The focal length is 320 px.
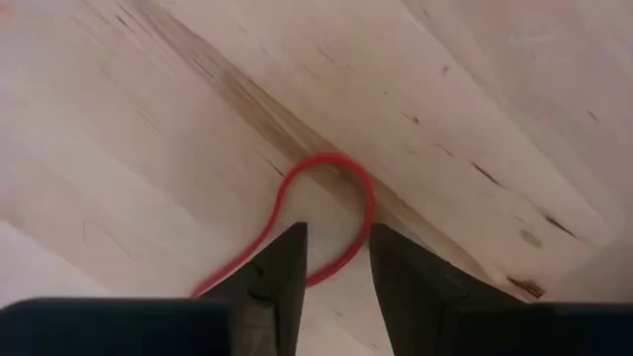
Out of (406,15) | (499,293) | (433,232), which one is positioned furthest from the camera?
(433,232)

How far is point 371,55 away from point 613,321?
0.073 m

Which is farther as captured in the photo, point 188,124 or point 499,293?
point 188,124

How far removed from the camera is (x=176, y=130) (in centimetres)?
9.3

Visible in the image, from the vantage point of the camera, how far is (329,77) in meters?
0.088

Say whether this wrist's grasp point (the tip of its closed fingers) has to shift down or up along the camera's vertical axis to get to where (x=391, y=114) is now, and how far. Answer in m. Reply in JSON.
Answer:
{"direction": "up", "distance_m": 0.037}

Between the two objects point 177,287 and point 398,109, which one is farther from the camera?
point 177,287

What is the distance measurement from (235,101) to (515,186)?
0.288 feet

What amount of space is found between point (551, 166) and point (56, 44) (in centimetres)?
14.5

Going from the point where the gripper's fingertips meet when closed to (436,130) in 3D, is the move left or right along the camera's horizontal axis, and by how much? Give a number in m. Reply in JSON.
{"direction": "right", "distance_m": 0.025}

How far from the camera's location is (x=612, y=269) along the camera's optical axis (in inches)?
4.21

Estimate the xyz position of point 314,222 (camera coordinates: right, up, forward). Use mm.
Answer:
(0, -14, 103)

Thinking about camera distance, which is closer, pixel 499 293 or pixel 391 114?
pixel 499 293

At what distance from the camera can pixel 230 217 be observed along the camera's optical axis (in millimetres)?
102

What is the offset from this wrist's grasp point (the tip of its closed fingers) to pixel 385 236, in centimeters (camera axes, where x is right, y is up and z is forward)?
(1.0, 0.2, -1.8)

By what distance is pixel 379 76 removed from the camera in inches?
3.45

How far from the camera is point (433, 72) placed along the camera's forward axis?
0.087 m

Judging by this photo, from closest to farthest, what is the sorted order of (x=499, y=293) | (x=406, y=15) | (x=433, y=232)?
(x=499, y=293) < (x=406, y=15) < (x=433, y=232)

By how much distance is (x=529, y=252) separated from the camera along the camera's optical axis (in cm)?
10.5

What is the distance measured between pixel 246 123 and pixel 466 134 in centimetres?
6.4

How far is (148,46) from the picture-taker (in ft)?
0.282

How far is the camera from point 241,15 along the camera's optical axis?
83 millimetres

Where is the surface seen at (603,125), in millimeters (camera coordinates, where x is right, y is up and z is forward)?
(84, 16, 91)

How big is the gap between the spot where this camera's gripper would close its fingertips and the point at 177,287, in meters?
0.061

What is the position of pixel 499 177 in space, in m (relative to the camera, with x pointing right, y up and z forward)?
(0.057, 0.001, 0.097)

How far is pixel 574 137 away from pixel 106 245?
15.0 centimetres

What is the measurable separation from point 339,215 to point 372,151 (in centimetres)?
2.2
